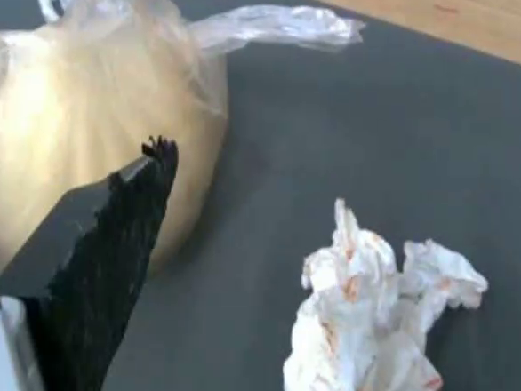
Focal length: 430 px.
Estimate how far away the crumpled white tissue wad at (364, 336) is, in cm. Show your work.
True size ≈ 4.1 cm
Edges: (299, 306), (439, 372)
Apparent size = √((439 − 299)² + (372 − 306)²) = 155 px
Distance = focal length × true size ÷ apparent size = 430 × 4.1 ÷ 155 = 11.4 cm
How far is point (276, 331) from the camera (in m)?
0.145
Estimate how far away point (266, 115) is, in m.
0.197
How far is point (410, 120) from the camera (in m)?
0.193
